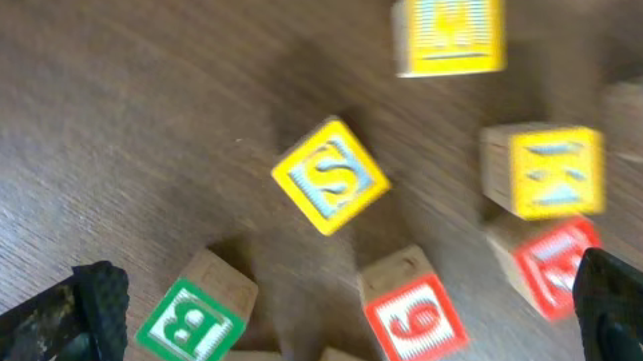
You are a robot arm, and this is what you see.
**How far away along the pointing direction is the yellow-faced cube near (329, 175) from the gripper fingertips (centimeters)? Round it.**
About 6 cm

